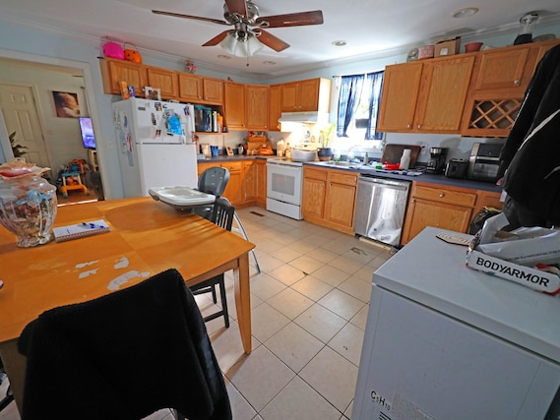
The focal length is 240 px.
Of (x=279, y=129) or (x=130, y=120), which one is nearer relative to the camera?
(x=130, y=120)

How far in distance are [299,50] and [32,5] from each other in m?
2.85

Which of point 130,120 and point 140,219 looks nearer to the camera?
point 140,219

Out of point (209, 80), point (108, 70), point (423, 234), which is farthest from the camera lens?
point (209, 80)

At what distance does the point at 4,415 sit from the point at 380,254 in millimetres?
3129

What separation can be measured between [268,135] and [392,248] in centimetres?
329

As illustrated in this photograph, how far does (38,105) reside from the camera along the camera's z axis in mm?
4859

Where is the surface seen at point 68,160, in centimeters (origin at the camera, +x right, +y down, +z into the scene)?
(-471, -109, 536)

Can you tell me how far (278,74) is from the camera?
4692 mm

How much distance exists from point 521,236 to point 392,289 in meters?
0.57

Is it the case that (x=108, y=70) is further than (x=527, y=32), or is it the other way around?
(x=108, y=70)

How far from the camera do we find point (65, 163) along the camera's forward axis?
209 inches

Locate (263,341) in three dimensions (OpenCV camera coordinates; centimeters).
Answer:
(-12, 90, 165)

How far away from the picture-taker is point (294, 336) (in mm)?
1707

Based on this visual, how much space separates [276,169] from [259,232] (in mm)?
1216

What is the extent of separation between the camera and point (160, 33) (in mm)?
2869

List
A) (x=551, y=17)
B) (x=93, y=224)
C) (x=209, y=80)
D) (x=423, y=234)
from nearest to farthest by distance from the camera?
(x=423, y=234) < (x=93, y=224) < (x=551, y=17) < (x=209, y=80)

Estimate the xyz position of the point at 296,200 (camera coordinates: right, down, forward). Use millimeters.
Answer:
(267, -157, 3915)

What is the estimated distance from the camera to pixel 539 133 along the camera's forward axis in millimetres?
966

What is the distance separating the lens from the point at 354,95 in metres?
3.73

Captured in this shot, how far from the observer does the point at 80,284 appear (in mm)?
916

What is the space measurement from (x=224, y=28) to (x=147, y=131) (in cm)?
151

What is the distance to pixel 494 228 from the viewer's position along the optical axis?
3.11 feet
